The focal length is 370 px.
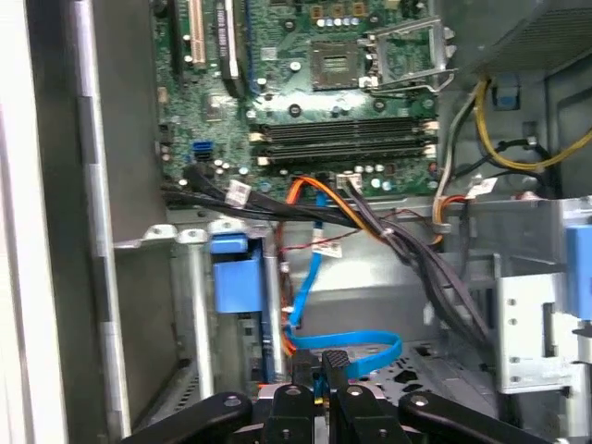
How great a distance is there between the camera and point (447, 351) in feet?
1.12

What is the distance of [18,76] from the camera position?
167mm

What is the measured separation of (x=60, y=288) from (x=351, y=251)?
0.24 meters

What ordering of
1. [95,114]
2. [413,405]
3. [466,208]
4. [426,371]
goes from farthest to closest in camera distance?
[426,371], [466,208], [95,114], [413,405]

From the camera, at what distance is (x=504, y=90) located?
33.5 cm

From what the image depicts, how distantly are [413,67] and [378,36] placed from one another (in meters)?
0.04

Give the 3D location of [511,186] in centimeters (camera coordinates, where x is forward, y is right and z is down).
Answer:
(31.9, 19.2, -3.5)

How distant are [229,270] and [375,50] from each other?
24.5 cm

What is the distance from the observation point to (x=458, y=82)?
0.32 meters

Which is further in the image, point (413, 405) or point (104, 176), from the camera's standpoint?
point (104, 176)

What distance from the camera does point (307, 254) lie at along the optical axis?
348 millimetres

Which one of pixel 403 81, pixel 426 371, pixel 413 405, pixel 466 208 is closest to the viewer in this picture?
pixel 413 405

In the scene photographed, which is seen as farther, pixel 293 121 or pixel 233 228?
pixel 293 121

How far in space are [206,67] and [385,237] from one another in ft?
0.70

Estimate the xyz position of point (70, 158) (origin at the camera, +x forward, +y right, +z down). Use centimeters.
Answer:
(16.9, -10.4, -3.1)

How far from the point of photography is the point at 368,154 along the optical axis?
316 mm

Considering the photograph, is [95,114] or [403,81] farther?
[403,81]

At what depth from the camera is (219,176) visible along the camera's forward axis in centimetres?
32.5

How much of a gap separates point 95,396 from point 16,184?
107 mm

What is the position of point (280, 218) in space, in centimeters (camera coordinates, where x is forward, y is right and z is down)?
(27.4, -1.0, -0.5)

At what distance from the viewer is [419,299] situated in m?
0.35

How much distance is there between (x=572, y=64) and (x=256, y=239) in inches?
11.45

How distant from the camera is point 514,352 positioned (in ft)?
0.61
